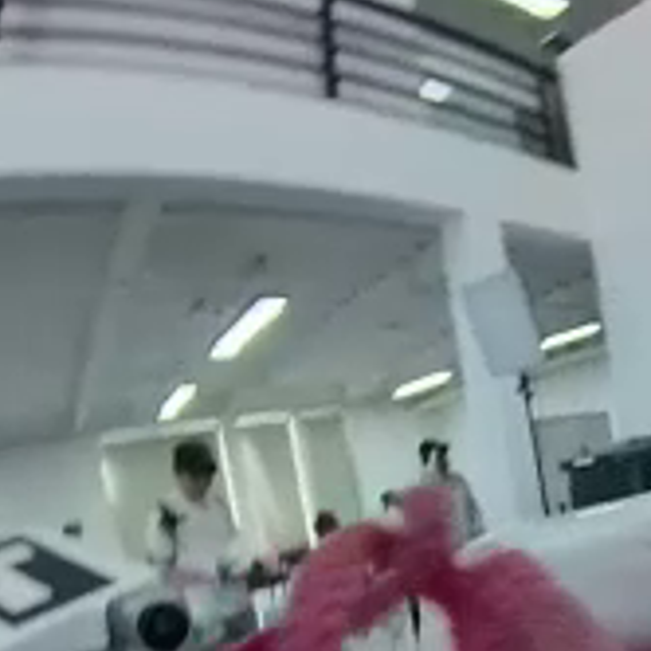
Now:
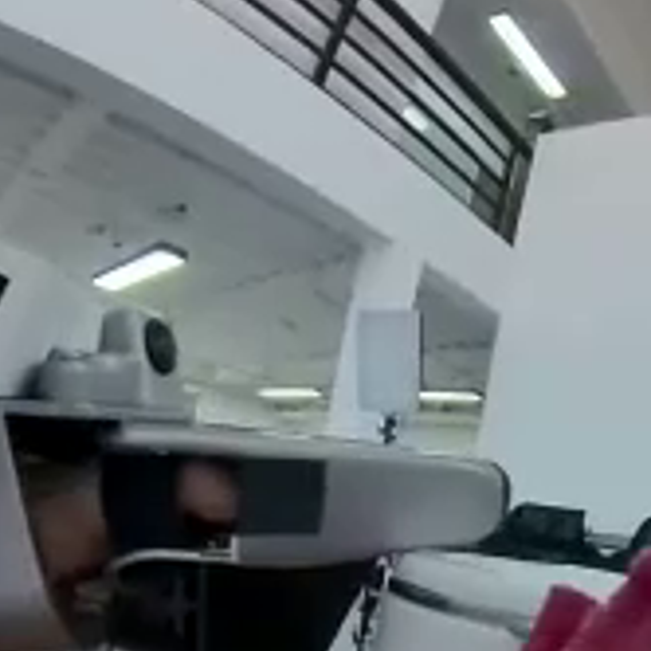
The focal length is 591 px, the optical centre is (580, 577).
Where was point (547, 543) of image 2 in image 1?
out of view
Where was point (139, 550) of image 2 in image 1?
moved
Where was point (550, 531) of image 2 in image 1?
out of view
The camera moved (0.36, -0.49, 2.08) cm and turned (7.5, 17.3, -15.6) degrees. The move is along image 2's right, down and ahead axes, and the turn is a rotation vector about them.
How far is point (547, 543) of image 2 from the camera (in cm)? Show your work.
Same point in image 1: out of view, so can't triangulate
Depth by eye: about 246.9 cm
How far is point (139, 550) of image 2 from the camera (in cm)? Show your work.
Same point in image 1: it moved, so can't triangulate
Depth by eye: about 12.9 cm
